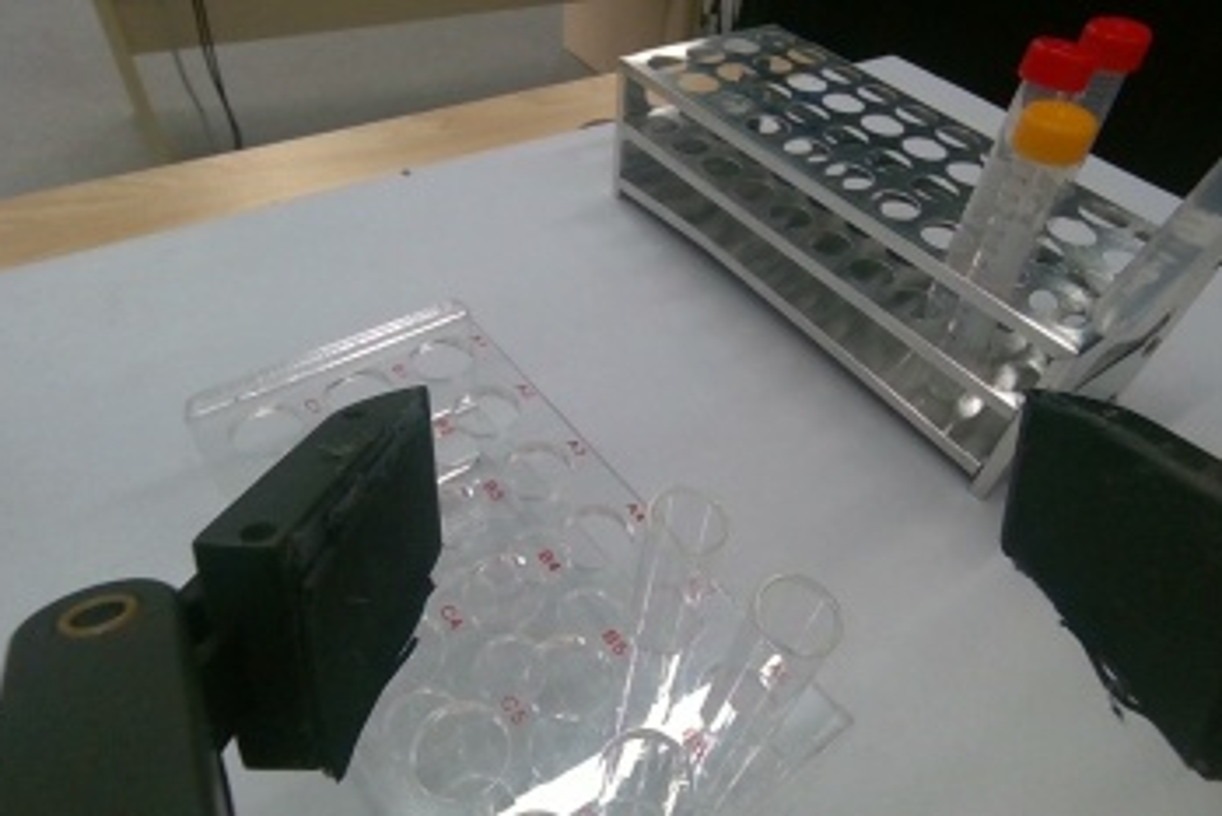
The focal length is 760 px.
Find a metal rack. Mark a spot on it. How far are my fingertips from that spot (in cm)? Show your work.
Where the fingertips would meet: pixel (711, 434), depth ≈ 11.2 cm
Metal rack: pixel (807, 169), depth ≈ 29.5 cm
Forward = object depth - fingertip depth = 29.5 - 11.2 = 18.3 cm
Right of the fingertips ≈ 5.3 cm
Down from the fingertips ≈ -9.9 cm
Distance = √(forward² + right² + down²) = √(18.3² + 5.3² + (-9.9)²) = 21.5 cm
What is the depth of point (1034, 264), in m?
0.261
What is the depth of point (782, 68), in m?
0.360
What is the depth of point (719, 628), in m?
0.162
